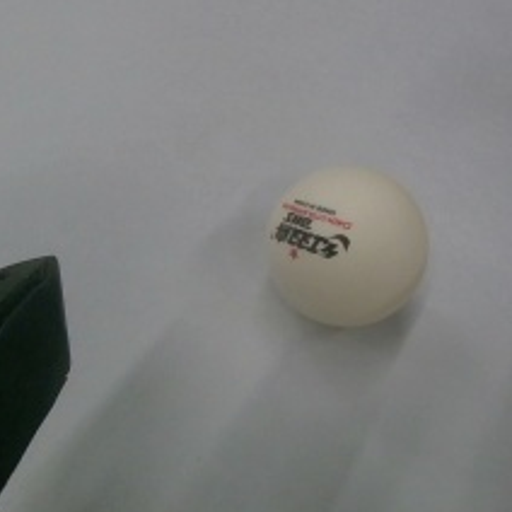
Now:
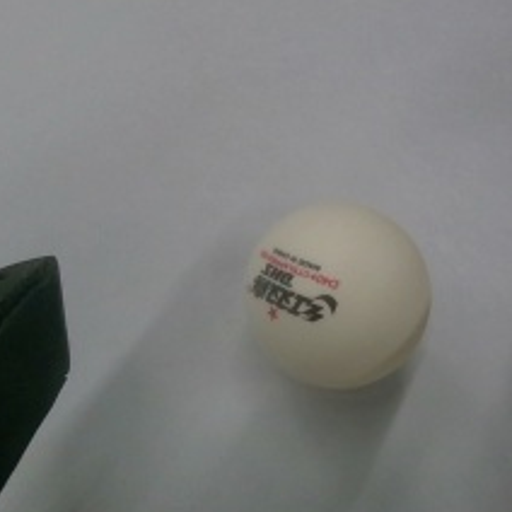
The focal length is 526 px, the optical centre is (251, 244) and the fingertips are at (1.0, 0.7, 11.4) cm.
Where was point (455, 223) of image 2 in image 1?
[449, 201]
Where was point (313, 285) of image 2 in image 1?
[329, 227]
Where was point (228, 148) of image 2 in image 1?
[243, 132]
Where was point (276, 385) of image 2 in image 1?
[292, 329]
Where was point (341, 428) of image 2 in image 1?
[351, 366]
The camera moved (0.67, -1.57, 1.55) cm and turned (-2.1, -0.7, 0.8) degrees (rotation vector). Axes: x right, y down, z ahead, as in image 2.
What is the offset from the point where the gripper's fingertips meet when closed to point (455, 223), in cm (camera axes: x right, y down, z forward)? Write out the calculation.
Match in image 1: (449, 201)
Lens distortion: small
Corrected for the turn = (449, 201) rotated by (2.1, 0.7, -0.8) degrees = (456, 178)
Parallax in y = 178 - 223 = -45 px
Pixels from centre = 178 - 244 = -66 px
Depth = (focal length * move down - pixels from centre * move ahead) / parallax = (526 * (-1.57) - (-66) * 1.55) / (-45) = (-825.82 - (-102.3)) / (-45) = -723.52 / (-45) = 16.1 cm
Right of the camera = (x - centre x) * depth / focal length = (455 - 251) * 16.1 / 526 = 6.2 cm
Down from the camera = (y - centre y) * depth / focal length = (223 - 244) * 16.1 / 526 = -0.6 cm
From the fingertips = (right, down, depth) - fingertips = (6.2, -0.6, 16.1) - (1.0, 0.7, 11.4) = (5.2, -1.3, 4.7) cm
Between the fingers? no
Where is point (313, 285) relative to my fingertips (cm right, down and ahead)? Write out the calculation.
Match in image 1: (329, 227)
Lens distortion: small
Corrected for the turn = (329, 227) rotated by (2.1, 0.7, -0.8) degrees = (335, 206)
Parallax in y = 206 - 285 = -79 px
Pixels from centre = 206 - 244 = -38 px
Depth = (focal length * move down - pixels from centre * move ahead) / parallax = (526 * (-1.57) - (-38) * 1.55) / (-79) = (-825.82 - (-58.9)) / (-79) = -766.92 / (-79) = 9.7 cm
Right of the camera = (x - centre x) * depth / focal length = (313 - 251) * 9.7 / 526 = 1.1 cm
Down from the camera = (y - centre y) * depth / focal length = (285 - 244) * 9.7 / 526 = 0.8 cm
From the fingertips = (right, down, depth) - fingertips = (1.1, 0.8, 9.7) - (1.0, 0.7, 11.4) = (0.1, 0.1, -1.7) cm
Between the fingers? yes
